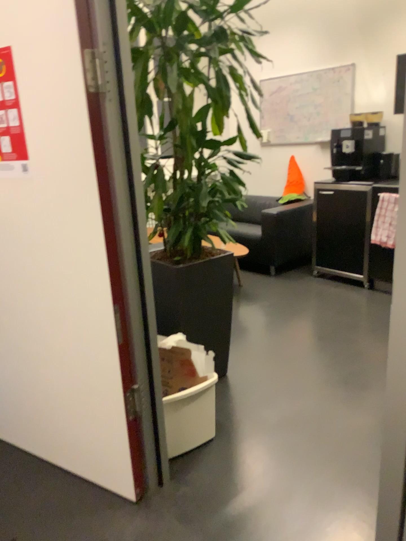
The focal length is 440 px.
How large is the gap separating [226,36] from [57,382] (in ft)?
5.81

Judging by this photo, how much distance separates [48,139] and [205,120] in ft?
3.67

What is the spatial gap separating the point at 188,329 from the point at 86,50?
57.4 inches

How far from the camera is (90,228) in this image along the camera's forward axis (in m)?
1.46

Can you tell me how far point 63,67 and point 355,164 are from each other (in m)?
3.16

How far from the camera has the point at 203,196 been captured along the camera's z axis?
2178 millimetres

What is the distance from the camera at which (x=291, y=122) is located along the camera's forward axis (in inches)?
187

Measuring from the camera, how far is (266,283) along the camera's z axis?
4.15 meters

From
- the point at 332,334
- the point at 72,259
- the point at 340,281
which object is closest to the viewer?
the point at 72,259

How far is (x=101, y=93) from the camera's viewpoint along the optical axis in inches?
53.7

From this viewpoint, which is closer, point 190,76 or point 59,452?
point 59,452

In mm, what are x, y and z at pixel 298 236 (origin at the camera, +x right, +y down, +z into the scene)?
(967, -281, 4477)

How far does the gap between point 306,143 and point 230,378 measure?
3051mm

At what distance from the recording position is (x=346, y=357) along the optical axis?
2.74 meters

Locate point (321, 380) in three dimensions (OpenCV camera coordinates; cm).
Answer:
(67, 65, 250)

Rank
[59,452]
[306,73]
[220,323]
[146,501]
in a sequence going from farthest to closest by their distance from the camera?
[306,73] > [220,323] > [59,452] > [146,501]

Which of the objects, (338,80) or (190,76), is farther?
(338,80)

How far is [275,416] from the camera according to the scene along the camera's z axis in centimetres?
220

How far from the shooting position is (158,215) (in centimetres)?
219

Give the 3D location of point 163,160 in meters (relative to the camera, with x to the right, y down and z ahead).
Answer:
(-0.20, -0.53, 2.26)

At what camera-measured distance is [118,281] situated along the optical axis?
1.52 meters

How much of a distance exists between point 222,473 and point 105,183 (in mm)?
1260
